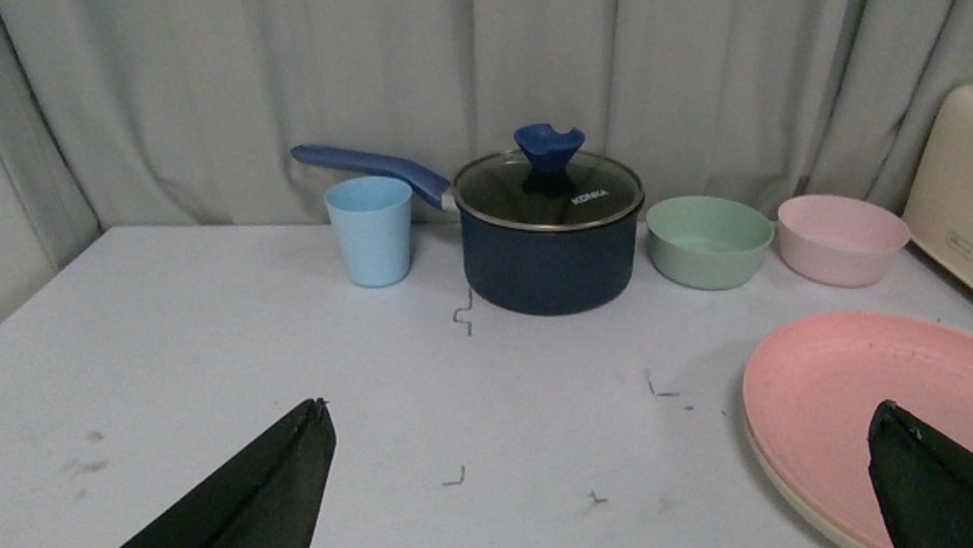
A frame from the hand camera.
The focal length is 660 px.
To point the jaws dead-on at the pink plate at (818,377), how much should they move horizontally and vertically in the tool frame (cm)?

21 cm to the right, 24 cm down

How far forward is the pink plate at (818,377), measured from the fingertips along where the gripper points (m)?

0.30 m

